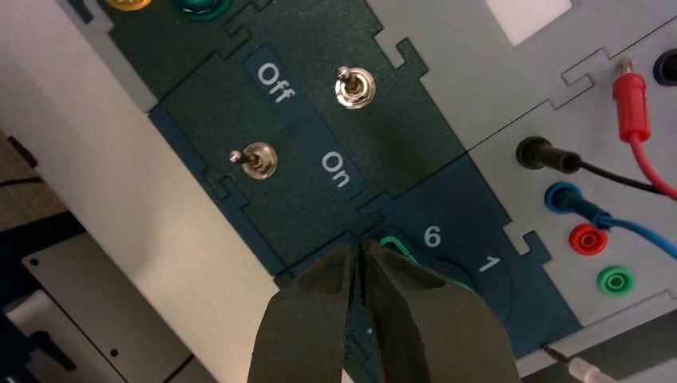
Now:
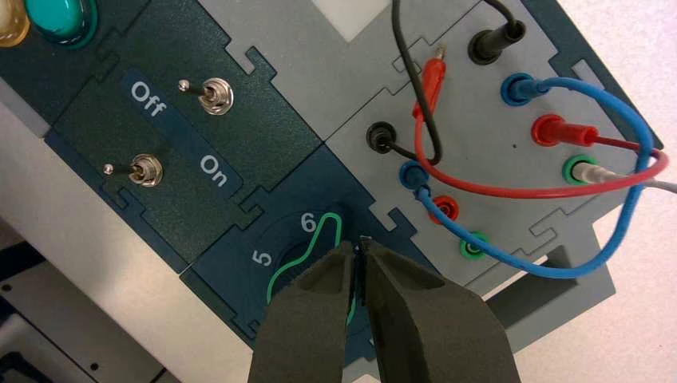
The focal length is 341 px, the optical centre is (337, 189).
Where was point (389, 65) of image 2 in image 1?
[558, 75]
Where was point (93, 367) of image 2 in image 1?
[113, 353]
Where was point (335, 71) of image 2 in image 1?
[495, 76]
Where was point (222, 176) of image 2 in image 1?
[344, 176]
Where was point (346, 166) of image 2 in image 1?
[487, 180]
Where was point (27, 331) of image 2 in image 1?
[50, 309]
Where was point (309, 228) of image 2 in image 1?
[432, 243]
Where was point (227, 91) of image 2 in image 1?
[370, 84]
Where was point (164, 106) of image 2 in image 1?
[293, 93]
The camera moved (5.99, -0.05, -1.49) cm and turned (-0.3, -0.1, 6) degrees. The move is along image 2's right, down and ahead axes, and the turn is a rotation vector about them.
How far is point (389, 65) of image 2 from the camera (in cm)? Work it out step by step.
In image 1: (558, 75)
Lens distortion: small
With the camera's turn undone = (558, 75) rotated by (0.3, 0.1, -6) degrees = (546, 50)
Parallax in x = 546 - 389 = 157 px
Pixels from centre = 546 - 337 = 209 px
Depth = (focal length × move right - pixels from centre × move ahead) / parallax = (341 × 5.99 - 209 × (-1.49)) / 157 = (2042.59 - (-311.41)) / 157 = 2354 / 157 = 15.0 cm
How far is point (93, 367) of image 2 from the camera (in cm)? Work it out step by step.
In image 1: (113, 353)
Lens distortion: small
With the camera's turn undone = (113, 353) rotated by (0.3, 0.1, -6) degrees = (133, 373)
Parallax in x = 133 - 93 = 40 px
Pixels from centre = 133 - 337 = -204 px
Depth = (focal length × move right - pixels from centre × move ahead) / parallax = (341 × 5.99 - (-204) × (-1.49)) / 40 = (2042.59 - 303.96) / 40 = 1738.63 / 40 = 43.5 cm
